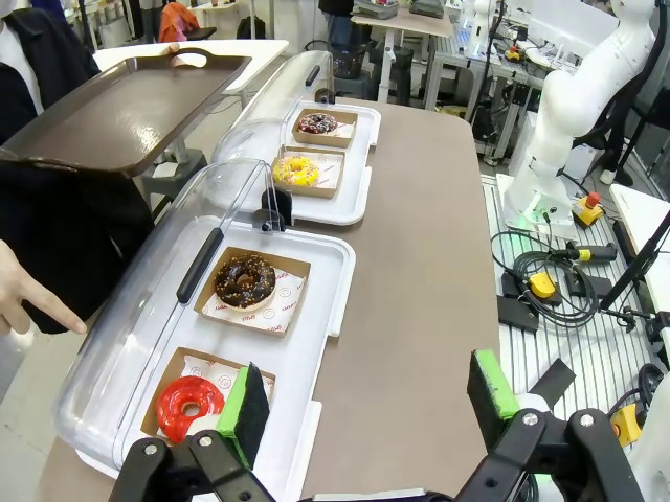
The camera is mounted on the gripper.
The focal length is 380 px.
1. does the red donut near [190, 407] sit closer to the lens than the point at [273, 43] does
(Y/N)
Y
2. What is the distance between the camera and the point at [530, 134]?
2.044 m
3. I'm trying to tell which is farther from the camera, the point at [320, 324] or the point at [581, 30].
the point at [581, 30]
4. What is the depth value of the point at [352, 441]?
0.436 m
